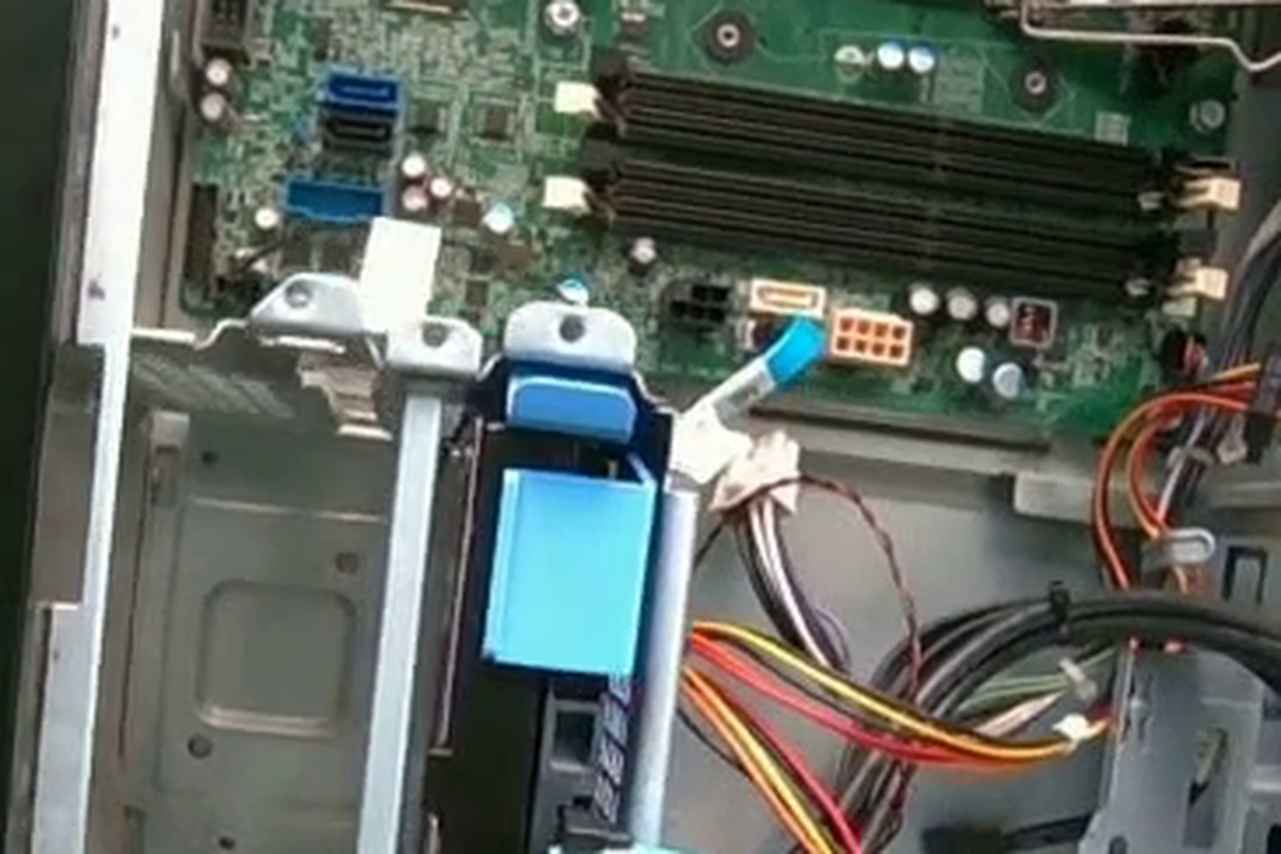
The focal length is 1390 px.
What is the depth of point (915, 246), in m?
0.321
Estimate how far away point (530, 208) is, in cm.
31.7
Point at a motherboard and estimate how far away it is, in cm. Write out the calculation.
Position in the image: (652, 29)
Endpoints: (198, 33), (1227, 118)
Apparent size = √((1227 − 198)² + (118 − 33)²) = 1033 px
Real size ≈ 24.2 cm
Distance = focal length × real size / apparent size = 1390 × 24.2 / 1033 = 32.6 cm
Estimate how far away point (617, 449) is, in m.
0.188
